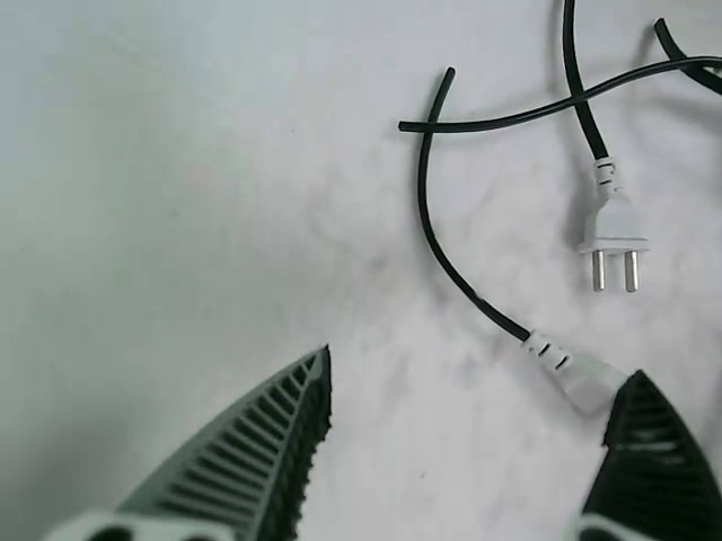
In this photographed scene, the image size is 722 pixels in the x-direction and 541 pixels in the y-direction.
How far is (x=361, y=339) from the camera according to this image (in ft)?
0.590

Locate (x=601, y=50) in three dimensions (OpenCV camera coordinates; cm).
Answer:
(9.8, -8.4, 20.1)

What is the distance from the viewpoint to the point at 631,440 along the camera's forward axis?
0.091m

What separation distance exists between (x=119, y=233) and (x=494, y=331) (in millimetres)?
139

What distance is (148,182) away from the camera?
189 mm

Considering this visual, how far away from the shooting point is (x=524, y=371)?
0.181 m

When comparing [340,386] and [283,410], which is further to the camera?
[340,386]

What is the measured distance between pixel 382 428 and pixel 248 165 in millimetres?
107

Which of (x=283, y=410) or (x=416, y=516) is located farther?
(x=416, y=516)

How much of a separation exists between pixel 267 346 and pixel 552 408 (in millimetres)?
101

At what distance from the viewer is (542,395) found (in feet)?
0.590

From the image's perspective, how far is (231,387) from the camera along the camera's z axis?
0.175 metres

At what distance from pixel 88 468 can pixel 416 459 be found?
0.109 meters

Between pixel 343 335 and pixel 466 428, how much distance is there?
0.174 ft

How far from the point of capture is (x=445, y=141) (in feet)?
0.637

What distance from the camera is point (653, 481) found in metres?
0.084

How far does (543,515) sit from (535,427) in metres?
0.029

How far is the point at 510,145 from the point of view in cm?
19.4

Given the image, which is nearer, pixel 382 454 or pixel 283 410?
pixel 283 410

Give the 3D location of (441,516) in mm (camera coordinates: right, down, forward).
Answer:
(30, 84, 172)

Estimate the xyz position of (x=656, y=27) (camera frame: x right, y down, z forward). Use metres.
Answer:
(0.120, -0.094, 0.202)
